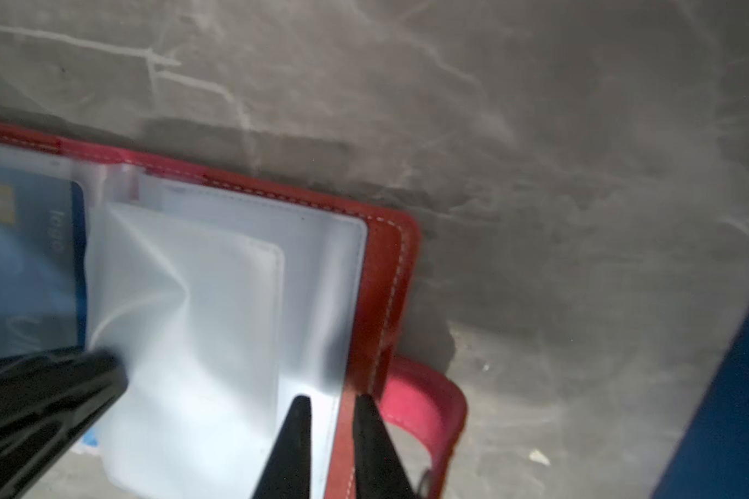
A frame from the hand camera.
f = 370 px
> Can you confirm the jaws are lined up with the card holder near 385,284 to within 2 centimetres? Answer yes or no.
no
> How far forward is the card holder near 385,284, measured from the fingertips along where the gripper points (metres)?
0.018
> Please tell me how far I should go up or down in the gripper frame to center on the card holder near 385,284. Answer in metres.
up by 0.026
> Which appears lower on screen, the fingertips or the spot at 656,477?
the spot at 656,477
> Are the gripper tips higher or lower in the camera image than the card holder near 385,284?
lower
